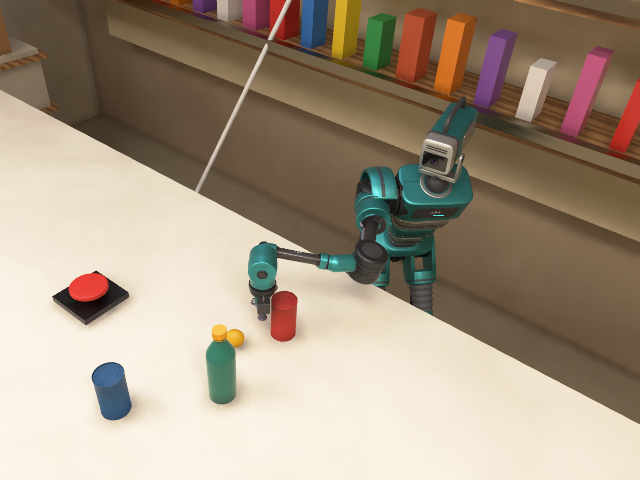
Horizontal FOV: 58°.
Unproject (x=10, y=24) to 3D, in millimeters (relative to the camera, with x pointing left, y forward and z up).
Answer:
(1921, 3547, 1338)

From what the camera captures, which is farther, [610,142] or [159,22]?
[159,22]

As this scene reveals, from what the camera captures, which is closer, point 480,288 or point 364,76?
point 364,76

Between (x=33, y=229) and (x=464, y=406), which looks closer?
(x=464, y=406)

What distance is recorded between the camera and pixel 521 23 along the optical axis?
6.782 feet

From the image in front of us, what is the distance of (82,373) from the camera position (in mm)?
1373

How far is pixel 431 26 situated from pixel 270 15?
70.9 centimetres

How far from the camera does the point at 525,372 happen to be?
1.470m

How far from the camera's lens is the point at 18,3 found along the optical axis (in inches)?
139.14

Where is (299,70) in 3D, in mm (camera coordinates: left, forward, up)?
(100, 2778, 824)

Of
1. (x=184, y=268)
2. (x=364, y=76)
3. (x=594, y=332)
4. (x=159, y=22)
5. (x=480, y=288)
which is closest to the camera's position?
(x=184, y=268)

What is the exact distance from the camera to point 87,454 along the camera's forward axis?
1.211 meters

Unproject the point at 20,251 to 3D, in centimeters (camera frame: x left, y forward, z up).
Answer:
(89.2, 170.3, -3.4)

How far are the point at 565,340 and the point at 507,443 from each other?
1701 mm

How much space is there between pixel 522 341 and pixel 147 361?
1.994 metres

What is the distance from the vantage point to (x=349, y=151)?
3.067 metres

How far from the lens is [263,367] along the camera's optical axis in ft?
4.675

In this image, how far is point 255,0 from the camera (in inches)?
94.29

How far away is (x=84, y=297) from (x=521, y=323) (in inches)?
85.61

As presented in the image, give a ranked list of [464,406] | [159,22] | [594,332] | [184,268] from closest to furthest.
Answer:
[464,406] < [184,268] < [594,332] < [159,22]

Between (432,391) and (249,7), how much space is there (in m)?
1.801

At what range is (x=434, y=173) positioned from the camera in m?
1.694

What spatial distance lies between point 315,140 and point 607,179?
1.545 metres
